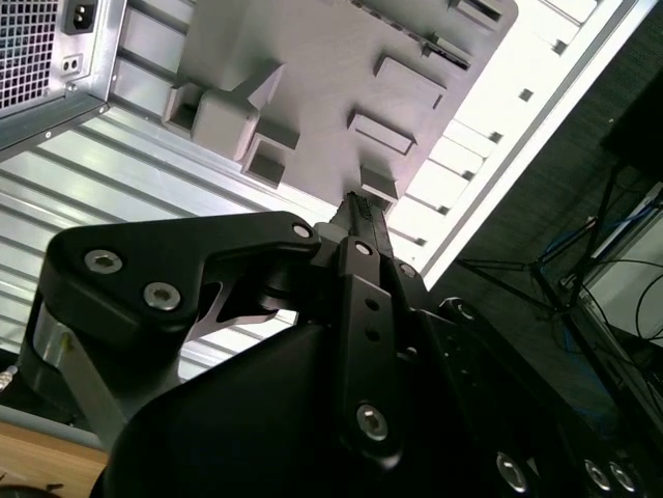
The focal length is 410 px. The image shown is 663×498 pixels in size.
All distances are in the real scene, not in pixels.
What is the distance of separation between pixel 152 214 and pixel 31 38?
0.601ft

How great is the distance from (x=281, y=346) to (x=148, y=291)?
0.086 ft

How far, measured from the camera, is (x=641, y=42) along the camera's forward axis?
3.351ft

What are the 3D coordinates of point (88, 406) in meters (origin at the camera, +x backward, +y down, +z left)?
(-0.071, 0.028, 0.042)

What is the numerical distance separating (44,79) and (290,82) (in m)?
0.171

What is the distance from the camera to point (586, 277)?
1.254 m

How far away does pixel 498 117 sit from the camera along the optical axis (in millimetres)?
343

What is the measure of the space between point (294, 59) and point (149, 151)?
157 mm

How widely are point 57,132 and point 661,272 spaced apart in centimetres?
151.7

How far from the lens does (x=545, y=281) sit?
3.890 feet

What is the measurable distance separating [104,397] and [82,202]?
39.8 cm

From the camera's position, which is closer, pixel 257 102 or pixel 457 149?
pixel 257 102

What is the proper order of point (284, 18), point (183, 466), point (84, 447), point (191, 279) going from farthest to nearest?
point (84, 447) > point (284, 18) > point (191, 279) > point (183, 466)

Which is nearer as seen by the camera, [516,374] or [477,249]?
[516,374]

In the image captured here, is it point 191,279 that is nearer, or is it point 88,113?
point 191,279

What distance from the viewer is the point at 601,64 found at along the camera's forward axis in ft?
1.041

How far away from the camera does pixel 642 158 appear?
3.822 feet

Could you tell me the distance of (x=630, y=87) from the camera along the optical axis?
1.079 metres

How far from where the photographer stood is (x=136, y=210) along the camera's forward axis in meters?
0.401

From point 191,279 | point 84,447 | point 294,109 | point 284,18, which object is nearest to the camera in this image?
point 191,279

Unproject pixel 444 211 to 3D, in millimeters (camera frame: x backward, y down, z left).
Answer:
(-392, -34, -110)

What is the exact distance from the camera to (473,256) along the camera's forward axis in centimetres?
137.1

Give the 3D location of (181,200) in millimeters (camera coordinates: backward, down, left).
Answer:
(-394, -44, 143)
